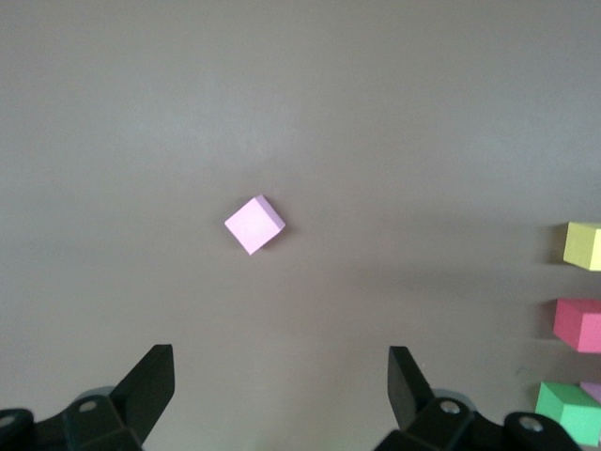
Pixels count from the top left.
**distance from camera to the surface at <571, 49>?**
517 mm.

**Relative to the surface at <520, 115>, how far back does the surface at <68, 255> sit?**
97 mm farther.

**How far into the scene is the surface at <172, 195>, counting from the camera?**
It's about 600 mm away.

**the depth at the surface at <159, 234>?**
It's roughly 613 mm from the lens.

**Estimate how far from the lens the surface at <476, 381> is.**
It's 611 mm away.

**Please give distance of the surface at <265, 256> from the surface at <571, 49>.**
Best guess: 547 mm.

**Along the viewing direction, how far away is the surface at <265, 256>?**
Somewhere near 605 mm.

